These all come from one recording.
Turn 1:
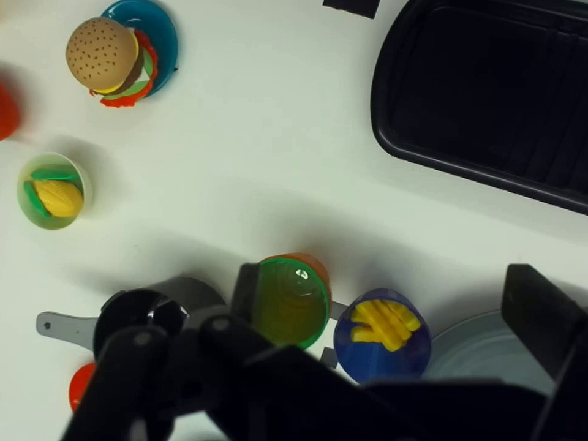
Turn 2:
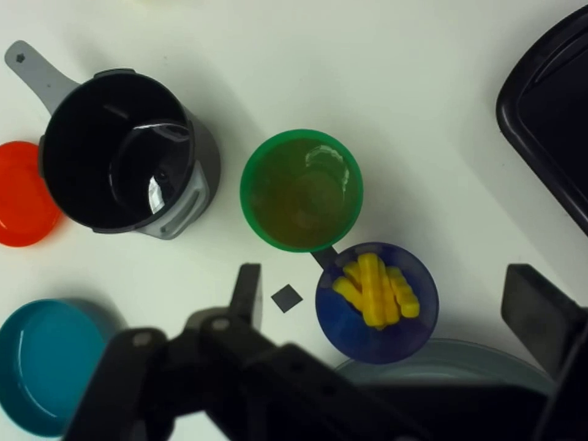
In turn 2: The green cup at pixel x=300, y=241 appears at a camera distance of 30.8cm.
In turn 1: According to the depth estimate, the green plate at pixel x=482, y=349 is 39.2cm from the camera.
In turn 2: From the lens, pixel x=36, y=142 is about 41.7cm away.
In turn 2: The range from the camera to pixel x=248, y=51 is 38.2cm.
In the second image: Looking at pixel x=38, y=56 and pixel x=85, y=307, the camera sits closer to pixel x=38, y=56.
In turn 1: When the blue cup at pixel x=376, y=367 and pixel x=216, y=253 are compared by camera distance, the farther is pixel x=216, y=253.
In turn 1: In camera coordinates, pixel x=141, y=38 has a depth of 43.2cm.
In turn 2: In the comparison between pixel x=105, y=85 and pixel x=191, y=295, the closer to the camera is pixel x=105, y=85.
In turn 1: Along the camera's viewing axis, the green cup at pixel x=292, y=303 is 42.8cm out.
